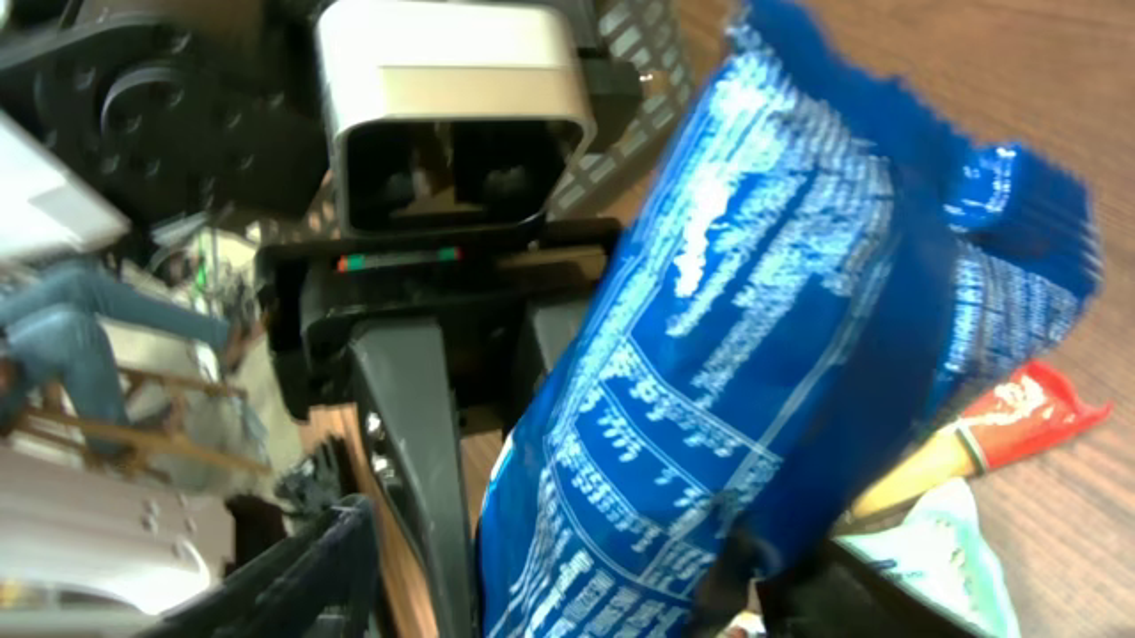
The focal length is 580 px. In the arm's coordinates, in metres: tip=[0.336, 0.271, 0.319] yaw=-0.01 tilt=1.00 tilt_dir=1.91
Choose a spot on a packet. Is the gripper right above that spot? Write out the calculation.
Packet: at (857, 263)
Where the gripper would land: (816, 591)
Gap right in the picture: about 0.050 m
Gap up in the picture: about 0.017 m
Picture right, in the arm's axes = (cos(yaw), sin(yaw)) = (cos(-0.01), sin(-0.01)) = (1.000, -0.010)
Picture up, in the arm's axes = (-sin(yaw), cos(yaw)) = (0.010, 1.000)
Move = gap right * picture right + gap up * picture up = 0.050 * (1.000, -0.010) + 0.017 * (0.010, 1.000) = (0.050, 0.017) m
Goal = tip + move = (0.336, 0.271) + (0.050, 0.017) = (0.386, 0.288) m
Length of the move = sqrt(0.050^2 + 0.017^2) = 0.053 m
Lined up (within 0.02 m)? 0.053 >= 0.02, so no
